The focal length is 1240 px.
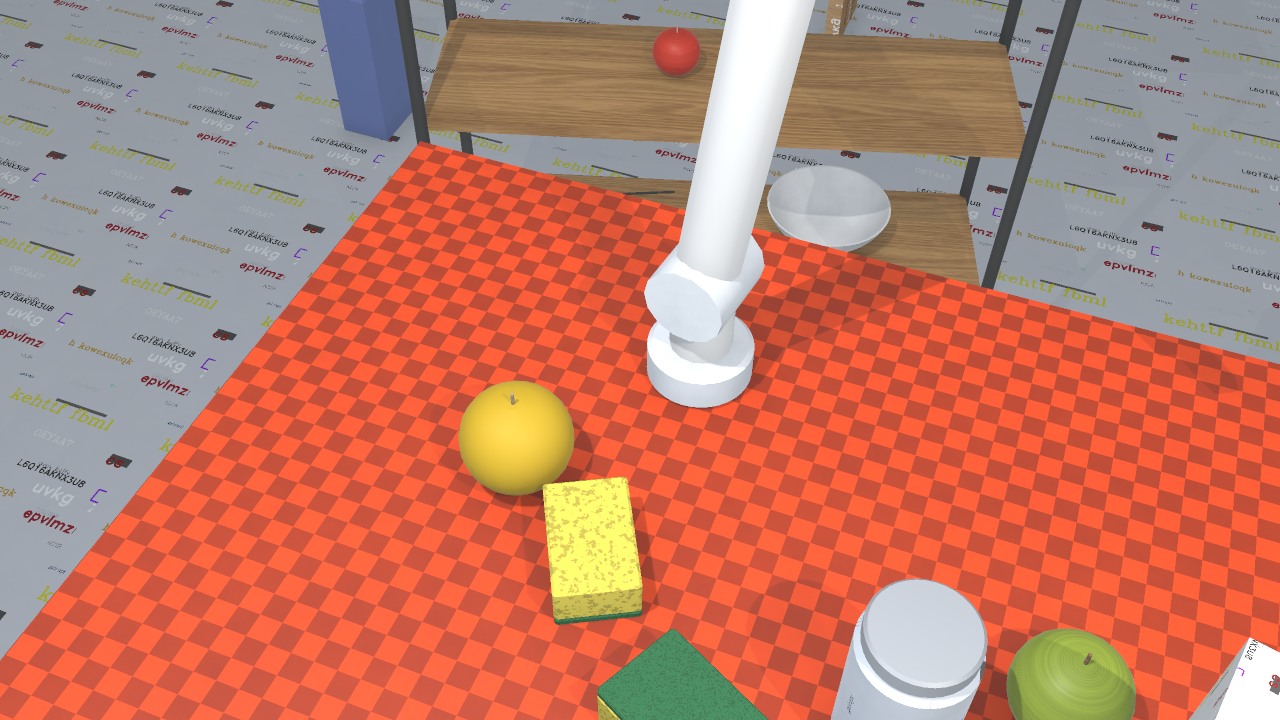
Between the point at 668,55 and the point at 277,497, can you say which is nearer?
the point at 277,497

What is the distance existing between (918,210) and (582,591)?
1.297 meters

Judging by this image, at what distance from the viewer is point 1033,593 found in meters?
0.845

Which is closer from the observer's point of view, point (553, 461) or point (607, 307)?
point (553, 461)

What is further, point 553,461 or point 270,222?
point 270,222

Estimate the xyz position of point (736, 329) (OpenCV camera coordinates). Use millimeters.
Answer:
(74, -24, 960)

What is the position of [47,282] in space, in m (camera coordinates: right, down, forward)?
(-1.071, -0.140, 2.249)

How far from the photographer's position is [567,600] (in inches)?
31.67

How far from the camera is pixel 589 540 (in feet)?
2.712

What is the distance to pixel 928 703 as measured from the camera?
66.4 cm

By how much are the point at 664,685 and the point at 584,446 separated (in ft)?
0.738

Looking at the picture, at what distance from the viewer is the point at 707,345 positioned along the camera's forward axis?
92.2 centimetres

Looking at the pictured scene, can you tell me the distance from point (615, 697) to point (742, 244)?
0.311 metres

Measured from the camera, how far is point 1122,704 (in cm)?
72.9

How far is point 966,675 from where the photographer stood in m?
0.657

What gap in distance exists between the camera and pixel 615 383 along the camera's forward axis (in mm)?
969

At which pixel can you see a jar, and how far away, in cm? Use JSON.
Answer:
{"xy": [913, 655], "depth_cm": 66.3}

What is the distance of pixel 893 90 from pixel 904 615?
1143mm
